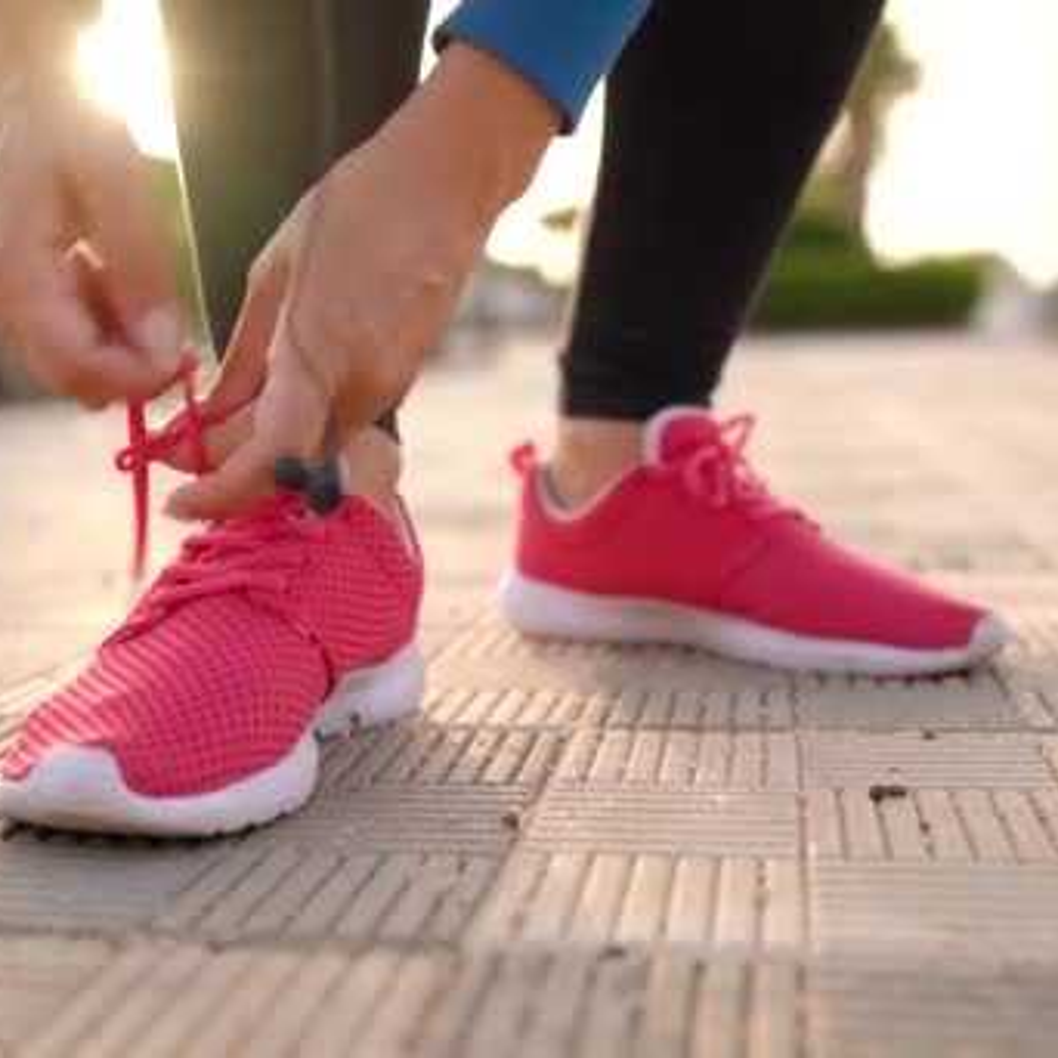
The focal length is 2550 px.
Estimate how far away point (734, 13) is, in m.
1.07
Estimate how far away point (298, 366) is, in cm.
80.0
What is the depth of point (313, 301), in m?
0.79
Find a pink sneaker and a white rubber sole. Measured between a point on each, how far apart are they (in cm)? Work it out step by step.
Pink sneaker: pixel (725, 570), depth ≈ 112.5 cm
White rubber sole: pixel (725, 632), depth ≈ 113.5 cm
Gap across the image ≈ 2.8 cm
Depth gap = 113.5 - 112.5 = 1.0 cm
Straight-line distance = √(gap across the image² + depth gap²) = √(2.8² + 1.0²) = 3.0 cm
